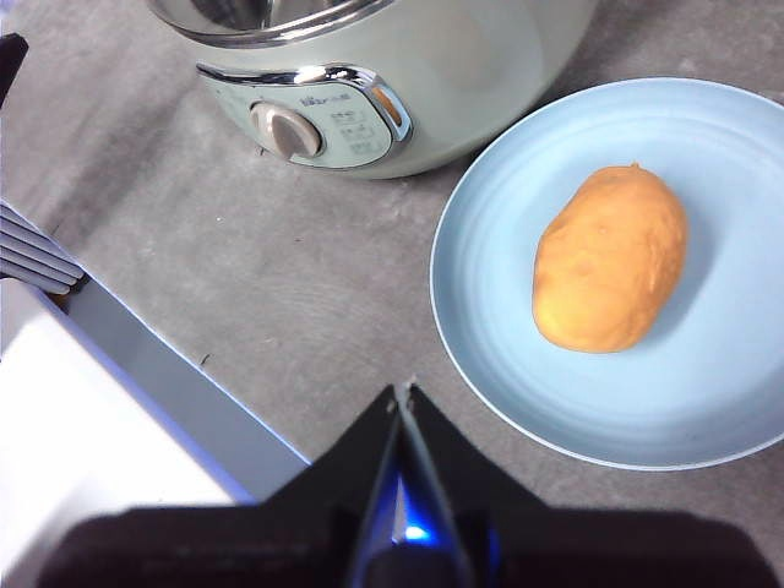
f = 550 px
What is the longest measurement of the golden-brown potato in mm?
88 mm.
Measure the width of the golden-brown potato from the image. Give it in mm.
60 mm or so.
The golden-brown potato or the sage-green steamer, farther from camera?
I think the sage-green steamer.
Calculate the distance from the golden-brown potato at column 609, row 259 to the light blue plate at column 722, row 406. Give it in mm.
Roughly 86 mm.
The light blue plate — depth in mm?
Roughly 248 mm from the viewpoint.
